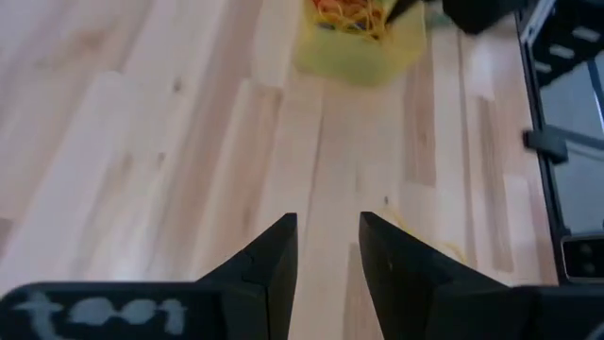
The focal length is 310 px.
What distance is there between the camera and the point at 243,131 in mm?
297

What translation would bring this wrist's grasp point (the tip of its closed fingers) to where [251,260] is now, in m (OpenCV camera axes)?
(-0.022, 0.001, -0.040)

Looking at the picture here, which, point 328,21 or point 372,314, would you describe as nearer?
point 372,314

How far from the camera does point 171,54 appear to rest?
1.013 feet

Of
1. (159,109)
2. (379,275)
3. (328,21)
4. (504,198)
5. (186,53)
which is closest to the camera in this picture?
(379,275)

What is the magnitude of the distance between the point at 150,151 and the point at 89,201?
6.2cm

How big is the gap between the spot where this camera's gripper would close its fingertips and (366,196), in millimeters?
199

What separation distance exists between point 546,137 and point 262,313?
0.457 m

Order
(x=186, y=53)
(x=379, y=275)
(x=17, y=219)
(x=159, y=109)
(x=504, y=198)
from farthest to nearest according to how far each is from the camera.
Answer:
1. (x=504, y=198)
2. (x=186, y=53)
3. (x=159, y=109)
4. (x=17, y=219)
5. (x=379, y=275)

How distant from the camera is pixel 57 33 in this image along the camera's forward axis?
28.9 centimetres

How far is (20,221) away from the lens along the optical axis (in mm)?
230

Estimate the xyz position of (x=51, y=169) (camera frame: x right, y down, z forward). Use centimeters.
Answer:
(-20.7, -0.3, 24.7)

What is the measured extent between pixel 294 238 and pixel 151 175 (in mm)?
217

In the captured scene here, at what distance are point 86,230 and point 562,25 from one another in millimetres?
739

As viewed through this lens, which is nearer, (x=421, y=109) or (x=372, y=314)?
(x=372, y=314)

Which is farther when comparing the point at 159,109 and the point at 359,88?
the point at 359,88

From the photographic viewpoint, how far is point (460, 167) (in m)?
0.340

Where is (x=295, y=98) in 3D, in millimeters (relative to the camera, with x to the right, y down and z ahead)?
(-9, -79, 323)

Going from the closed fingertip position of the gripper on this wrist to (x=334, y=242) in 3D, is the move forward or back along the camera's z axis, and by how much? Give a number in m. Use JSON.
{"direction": "forward", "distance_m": 0.169}

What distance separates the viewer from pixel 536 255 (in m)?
0.322

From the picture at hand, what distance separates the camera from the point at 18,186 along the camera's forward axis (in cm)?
23.8

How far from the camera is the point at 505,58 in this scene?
0.425m

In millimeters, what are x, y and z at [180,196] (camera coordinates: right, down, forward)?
(-106, 21, 263)

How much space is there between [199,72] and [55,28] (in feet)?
0.455

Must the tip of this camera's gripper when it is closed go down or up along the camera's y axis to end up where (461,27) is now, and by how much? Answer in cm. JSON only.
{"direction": "up", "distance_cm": 12.1}

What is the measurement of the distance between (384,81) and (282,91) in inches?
4.49

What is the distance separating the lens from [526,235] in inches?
12.90
